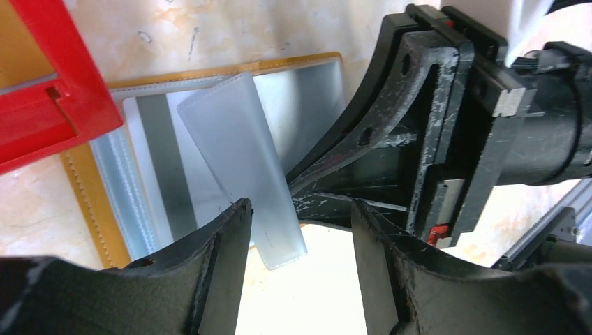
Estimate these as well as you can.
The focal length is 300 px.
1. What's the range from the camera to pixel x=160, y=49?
Roughly 14.6 centimeters
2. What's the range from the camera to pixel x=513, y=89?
Roughly 8.6 centimeters
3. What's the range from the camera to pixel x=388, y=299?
Roughly 8.6 centimeters
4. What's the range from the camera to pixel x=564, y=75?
Roughly 12.1 centimeters
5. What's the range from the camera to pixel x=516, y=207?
Roughly 36.5 centimeters
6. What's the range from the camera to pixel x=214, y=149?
Roughly 15.2 centimeters
